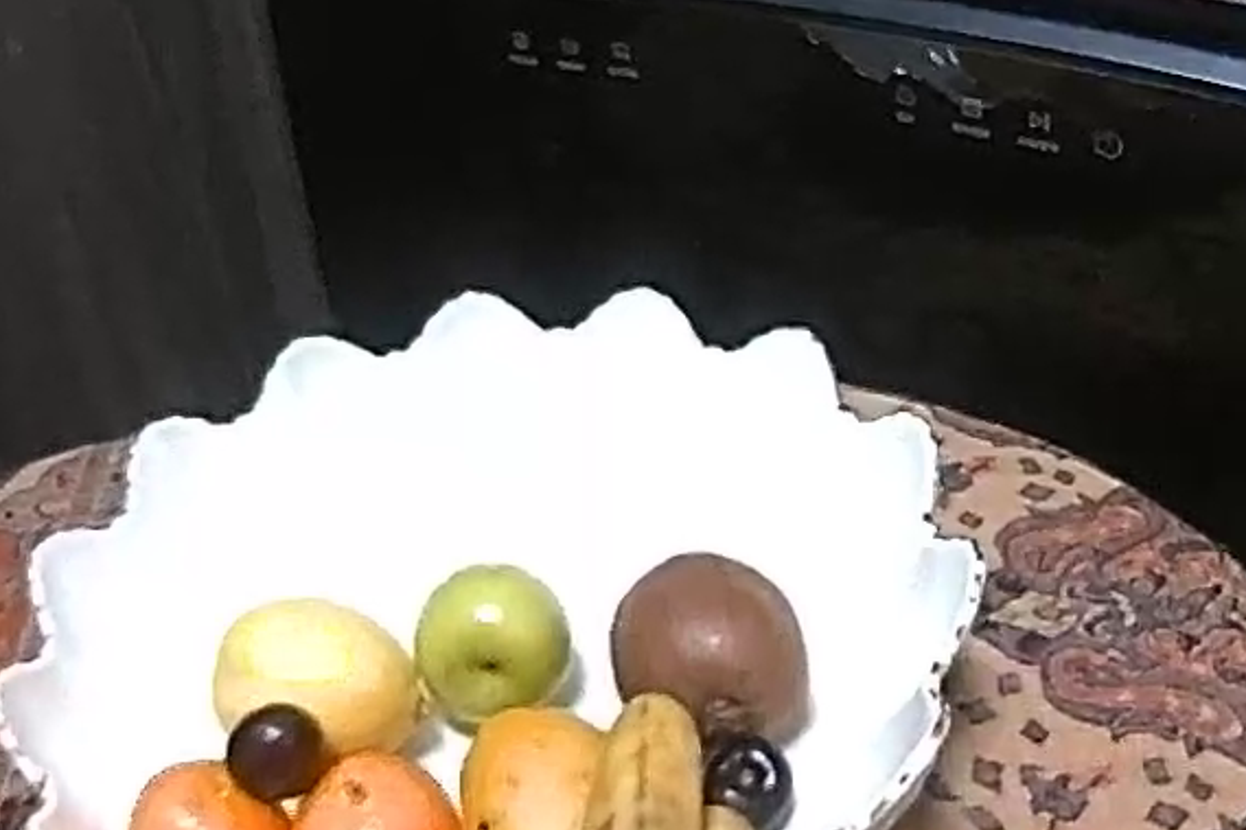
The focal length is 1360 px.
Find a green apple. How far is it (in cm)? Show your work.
Position in the image: (491, 638)
Opposite edges: (413, 667), (565, 620)
Size in the image = √((565 − 413)² + (667 − 620)²) = 159 px
True size ≈ 4.8 cm
Depth = focal length × true size ÷ size in the image = 1360 × 4.8 ÷ 159 = 41.1 cm
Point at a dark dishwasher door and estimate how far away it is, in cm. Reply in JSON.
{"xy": [892, 152], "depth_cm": 53.2}
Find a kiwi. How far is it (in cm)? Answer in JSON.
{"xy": [710, 649], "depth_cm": 37.0}
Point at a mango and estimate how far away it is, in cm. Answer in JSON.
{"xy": [535, 798], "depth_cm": 34.2}
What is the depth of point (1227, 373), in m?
0.52
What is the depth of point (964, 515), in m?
0.48
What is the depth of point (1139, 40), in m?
0.46
